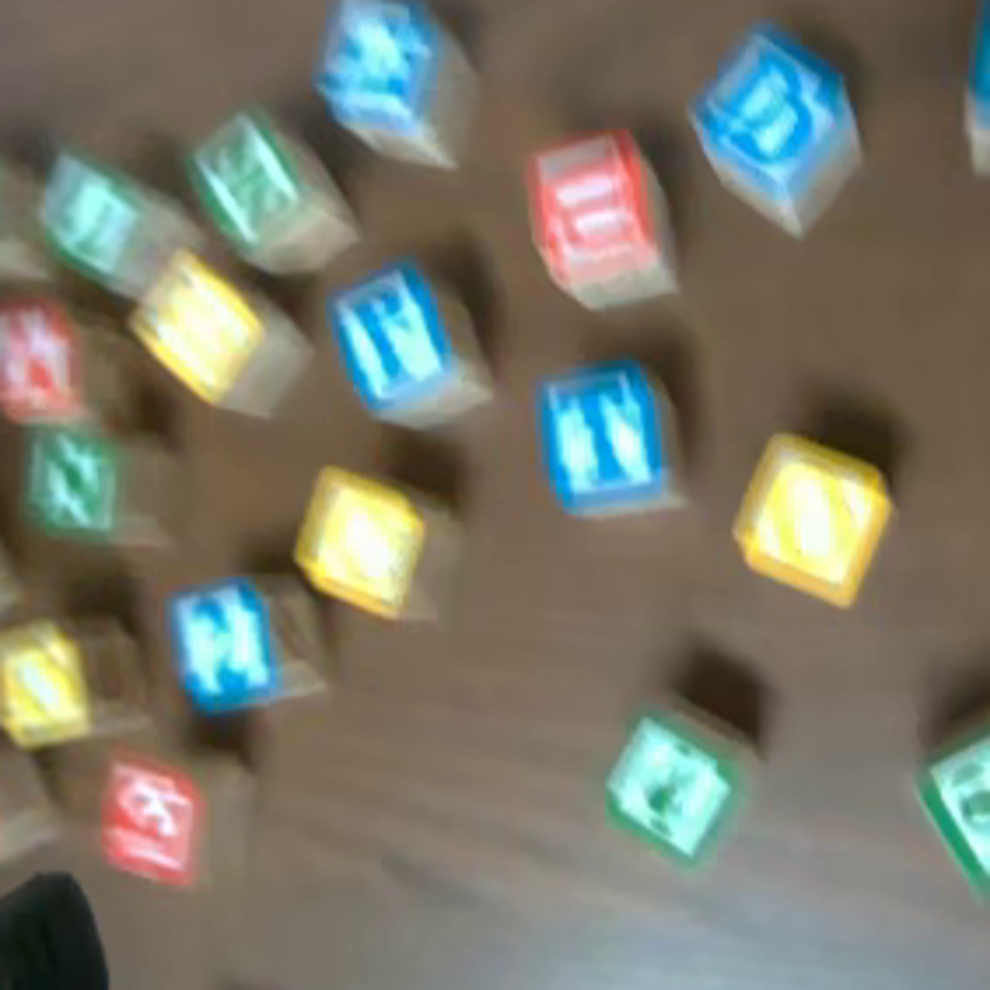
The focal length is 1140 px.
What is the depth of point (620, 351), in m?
0.335
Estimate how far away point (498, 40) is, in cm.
35.2
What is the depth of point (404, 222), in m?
0.358
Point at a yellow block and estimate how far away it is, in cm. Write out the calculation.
Position in the image: (820, 505)
Opposite edges: (751, 492), (877, 544)
Span in pixels = √((877 - 751)² + (544 - 492)²) = 136 px
Actual span ≈ 3.4 cm
Depth = focal length · actual span / span in pixels = 1140 · 3.4 / 136 = 28.5 cm
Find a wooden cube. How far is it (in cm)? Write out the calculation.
Position in the image: (592, 187)
Opposite edges: (580, 143), (620, 302)
Span in pixels = √((620 - 580)² + (302 - 143)²) = 164 px
Actual span ≈ 4.4 cm
Depth = focal length · actual span / span in pixels = 1140 · 4.4 / 164 = 30.6 cm
